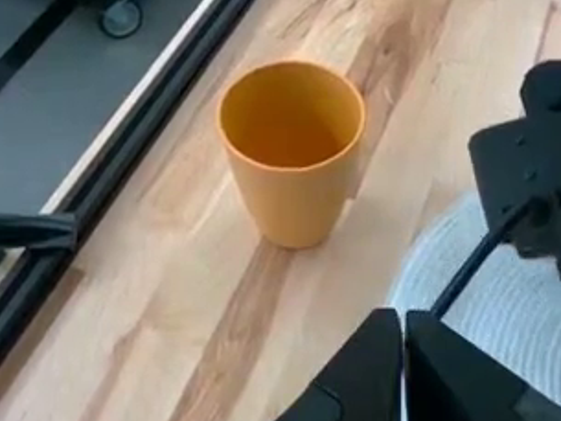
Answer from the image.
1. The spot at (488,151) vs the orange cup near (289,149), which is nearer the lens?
The spot at (488,151)
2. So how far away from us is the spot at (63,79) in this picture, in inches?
62.2 inches
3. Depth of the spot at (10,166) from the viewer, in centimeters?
143.6 centimeters
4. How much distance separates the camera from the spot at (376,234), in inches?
15.5 inches
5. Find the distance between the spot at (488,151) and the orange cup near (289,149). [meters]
0.134 meters
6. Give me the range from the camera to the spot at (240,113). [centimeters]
33.9 centimeters
